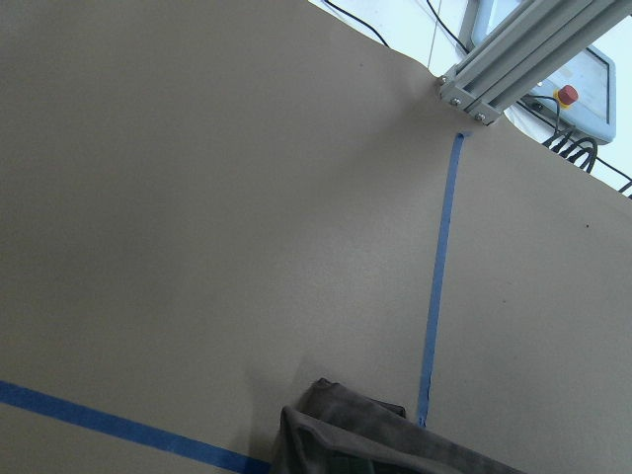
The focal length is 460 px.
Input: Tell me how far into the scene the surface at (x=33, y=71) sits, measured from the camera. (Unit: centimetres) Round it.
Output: Approx. 31 centimetres.
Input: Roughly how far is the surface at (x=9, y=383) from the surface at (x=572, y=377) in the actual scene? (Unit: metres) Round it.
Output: Approx. 0.44 metres.
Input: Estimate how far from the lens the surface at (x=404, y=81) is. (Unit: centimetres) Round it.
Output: Approx. 46 centimetres.
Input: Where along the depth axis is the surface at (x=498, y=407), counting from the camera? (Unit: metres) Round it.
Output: Approx. 0.37 metres.
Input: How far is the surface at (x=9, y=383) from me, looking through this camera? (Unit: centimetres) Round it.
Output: Approx. 24 centimetres.
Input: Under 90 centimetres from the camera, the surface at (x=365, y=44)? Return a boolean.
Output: True
